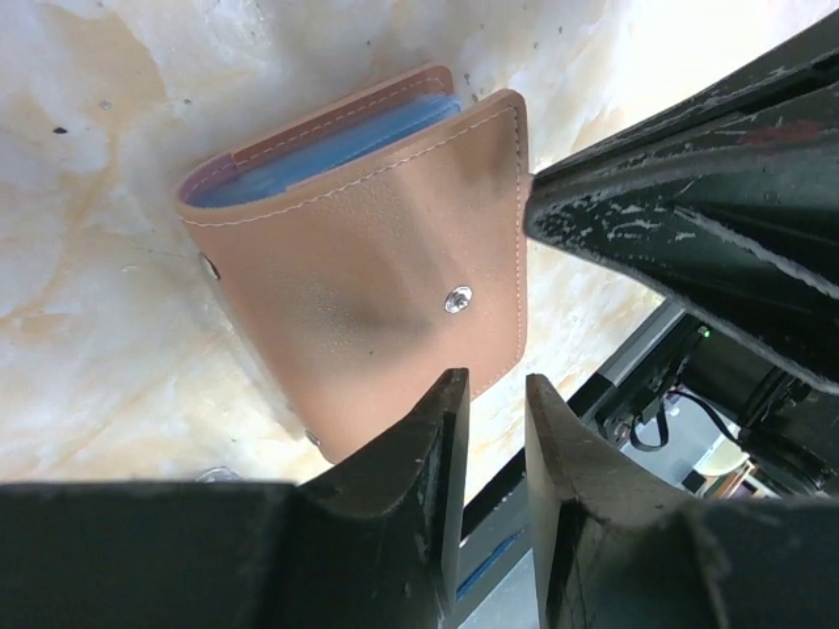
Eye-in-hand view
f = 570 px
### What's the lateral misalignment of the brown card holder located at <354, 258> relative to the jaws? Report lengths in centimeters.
About 3.1 cm left.

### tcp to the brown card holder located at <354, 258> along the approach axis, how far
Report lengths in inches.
0.3 in in the pointing direction.

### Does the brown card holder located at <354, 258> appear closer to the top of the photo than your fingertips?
Yes.

